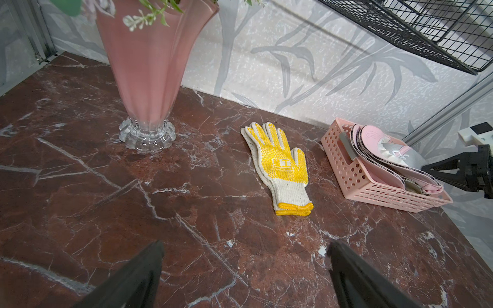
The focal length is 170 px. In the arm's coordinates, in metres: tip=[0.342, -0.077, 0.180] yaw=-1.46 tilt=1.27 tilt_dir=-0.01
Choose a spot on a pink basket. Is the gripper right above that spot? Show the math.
Pink basket: pixel (360, 188)
Going straight down, the gripper lands at: (195, 296)
Error right in the picture ≈ 0.318 m
Error up in the picture ≈ 0.184 m
Picture right, in the arm's axes = (cos(yaw), sin(yaw)) = (cos(-1.46), sin(-1.46)) = (0.111, -0.994)
Picture up, in the arm's axes = (-sin(yaw), cos(yaw)) = (0.994, 0.111)
Move = error right × picture right + error up × picture up = 0.318 × (0.111, -0.994) + 0.184 × (0.994, 0.111) = (0.218, -0.296) m
Goal = tip + move = (0.342, -0.077) + (0.218, -0.296) = (0.560, -0.373) m
Length of the move = √(0.218² + (-0.296)²) = 0.368 m
Lined up (within 0.02 m)? 0.368 ≥ 0.02, so no
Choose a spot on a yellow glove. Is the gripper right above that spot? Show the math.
Yellow glove: pixel (281, 163)
Going straight down, the gripper lands at: (195, 296)
Error right in the picture ≈ 0.146 m
Error up in the picture ≈ 0.229 m
Picture right, in the arm's axes = (cos(yaw), sin(yaw)) = (cos(-1.46), sin(-1.46)) = (0.111, -0.994)
Picture up, in the arm's axes = (-sin(yaw), cos(yaw)) = (0.994, 0.111)
Move = error right × picture right + error up × picture up = 0.146 × (0.111, -0.994) + 0.229 × (0.994, 0.111) = (0.244, -0.120) m
Goal = tip + move = (0.342, -0.077) + (0.244, -0.120) = (0.586, -0.197) m
Length of the move = √(0.244² + (-0.120)²) = 0.272 m
Lined up (within 0.02 m)? 0.272 ≥ 0.02, so no
